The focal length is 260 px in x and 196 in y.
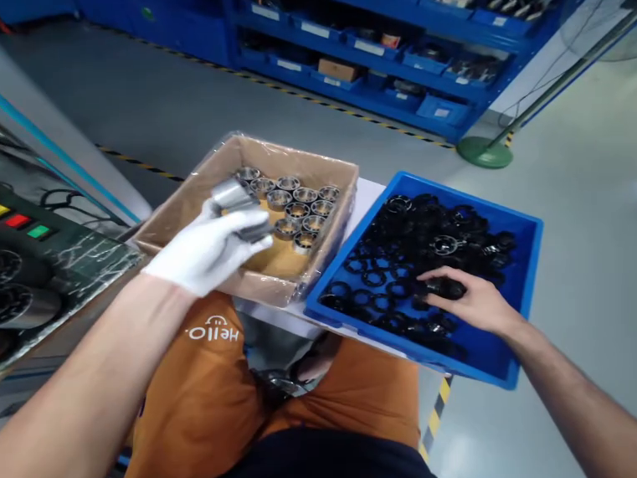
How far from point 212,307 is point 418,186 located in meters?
0.491

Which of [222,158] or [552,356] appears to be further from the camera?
[222,158]

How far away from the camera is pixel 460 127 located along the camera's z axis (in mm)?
1990

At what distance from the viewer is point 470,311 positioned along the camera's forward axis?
35.2 cm

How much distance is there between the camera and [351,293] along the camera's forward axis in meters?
0.508

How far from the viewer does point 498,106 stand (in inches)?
77.96

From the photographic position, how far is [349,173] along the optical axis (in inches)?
20.54

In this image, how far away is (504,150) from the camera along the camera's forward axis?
2.128 meters

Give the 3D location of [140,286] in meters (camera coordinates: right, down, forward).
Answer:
(-0.151, 0.053, 0.213)

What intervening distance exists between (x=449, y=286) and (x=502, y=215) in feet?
0.828

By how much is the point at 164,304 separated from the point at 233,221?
0.116 m

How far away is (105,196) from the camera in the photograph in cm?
42.9

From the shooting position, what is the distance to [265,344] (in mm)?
1063

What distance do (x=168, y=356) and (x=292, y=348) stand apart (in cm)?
81.6

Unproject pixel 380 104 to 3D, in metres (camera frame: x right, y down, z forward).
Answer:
(0.438, -1.276, 2.012)

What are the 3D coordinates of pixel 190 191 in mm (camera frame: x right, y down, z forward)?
(-213, -103, 435)

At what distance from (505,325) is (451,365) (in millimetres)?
101

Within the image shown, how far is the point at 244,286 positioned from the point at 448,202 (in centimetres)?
44.4

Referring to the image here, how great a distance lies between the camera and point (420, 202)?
538 mm
